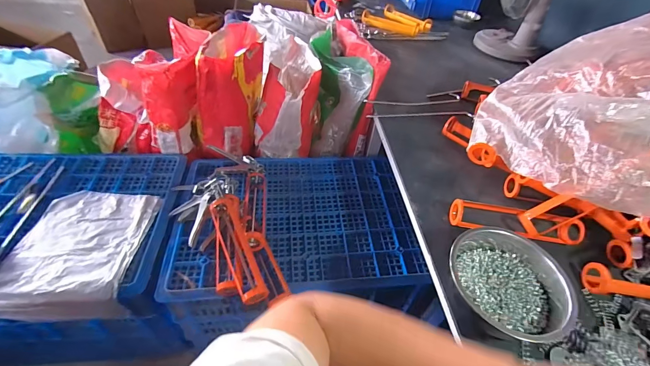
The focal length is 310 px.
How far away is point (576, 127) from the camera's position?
0.534 metres

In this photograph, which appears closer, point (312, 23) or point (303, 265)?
point (303, 265)

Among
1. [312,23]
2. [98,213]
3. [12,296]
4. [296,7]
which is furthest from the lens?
[296,7]

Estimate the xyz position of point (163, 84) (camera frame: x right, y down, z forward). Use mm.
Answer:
(-411, -249, 827)

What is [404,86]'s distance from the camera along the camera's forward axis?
1.306m

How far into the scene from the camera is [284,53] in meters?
1.118

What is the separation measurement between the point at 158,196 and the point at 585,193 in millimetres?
958

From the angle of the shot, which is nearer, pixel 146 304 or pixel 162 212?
pixel 146 304

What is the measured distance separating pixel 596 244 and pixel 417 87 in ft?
2.870

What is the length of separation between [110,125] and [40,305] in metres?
0.560

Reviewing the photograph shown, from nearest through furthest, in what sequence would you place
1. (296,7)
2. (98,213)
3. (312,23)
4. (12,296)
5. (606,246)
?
(606,246) → (12,296) → (98,213) → (312,23) → (296,7)

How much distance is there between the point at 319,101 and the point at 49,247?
828 mm

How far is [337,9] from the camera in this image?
1.479m

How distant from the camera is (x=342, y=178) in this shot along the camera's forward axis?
3.173 feet

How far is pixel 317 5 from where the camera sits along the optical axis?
1.410m

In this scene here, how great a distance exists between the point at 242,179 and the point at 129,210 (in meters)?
0.291

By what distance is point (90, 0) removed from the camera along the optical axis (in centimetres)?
212.3

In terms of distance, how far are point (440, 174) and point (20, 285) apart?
3.054 feet

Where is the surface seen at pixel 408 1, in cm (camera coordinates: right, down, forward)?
(40.5, -87.7, 153.1)

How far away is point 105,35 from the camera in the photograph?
2.218 m

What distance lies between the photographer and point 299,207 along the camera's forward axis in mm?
883

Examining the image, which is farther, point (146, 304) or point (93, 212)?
point (93, 212)

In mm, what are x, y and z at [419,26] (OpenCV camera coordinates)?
(389, -636, 1289)
